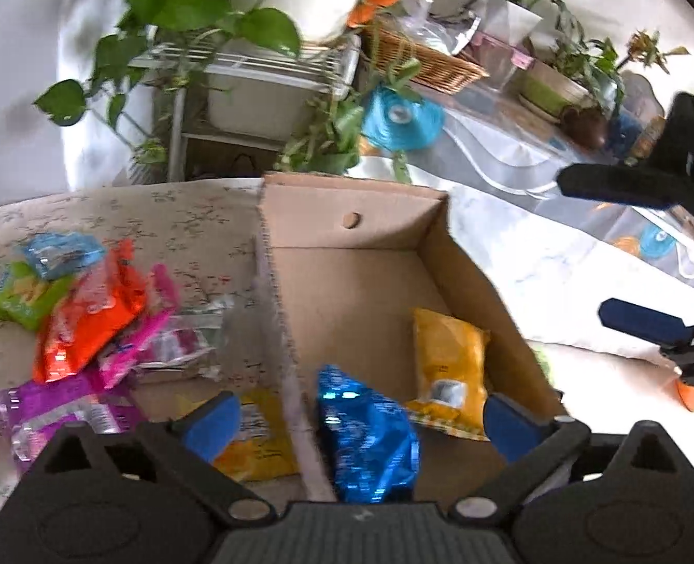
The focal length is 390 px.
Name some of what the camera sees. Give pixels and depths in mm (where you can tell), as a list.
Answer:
- small yellow packet [258, 444]: 223 mm
- cardboard box [367, 247]: 391 mm
- floral tablecloth [108, 211]: 360 mm
- green packet [20, 294]
- blue foil bag [367, 434]: 188 mm
- orange packet [90, 320]: 202 mm

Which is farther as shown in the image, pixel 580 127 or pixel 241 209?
pixel 580 127

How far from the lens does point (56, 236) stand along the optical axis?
0.285 meters

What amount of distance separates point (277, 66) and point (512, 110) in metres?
0.438

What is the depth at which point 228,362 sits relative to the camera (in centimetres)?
27.7

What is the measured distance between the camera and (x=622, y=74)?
0.625 m

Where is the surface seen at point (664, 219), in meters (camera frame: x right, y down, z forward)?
(0.615, -0.135, 0.559)

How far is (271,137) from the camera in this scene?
2.075ft

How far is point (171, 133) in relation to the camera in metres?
0.566

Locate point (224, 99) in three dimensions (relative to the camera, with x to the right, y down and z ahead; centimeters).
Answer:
(-20.7, -30.8, 57.8)

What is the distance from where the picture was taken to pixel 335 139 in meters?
0.401

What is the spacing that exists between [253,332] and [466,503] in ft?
0.858

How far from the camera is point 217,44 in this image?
29.8cm

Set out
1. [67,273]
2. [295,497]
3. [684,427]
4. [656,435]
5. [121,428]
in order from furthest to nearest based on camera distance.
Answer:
[684,427], [67,273], [295,497], [121,428], [656,435]

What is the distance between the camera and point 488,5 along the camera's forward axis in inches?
21.34

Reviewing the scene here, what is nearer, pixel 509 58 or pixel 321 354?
pixel 321 354

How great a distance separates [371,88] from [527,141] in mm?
232

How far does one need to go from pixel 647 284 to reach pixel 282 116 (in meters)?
0.813
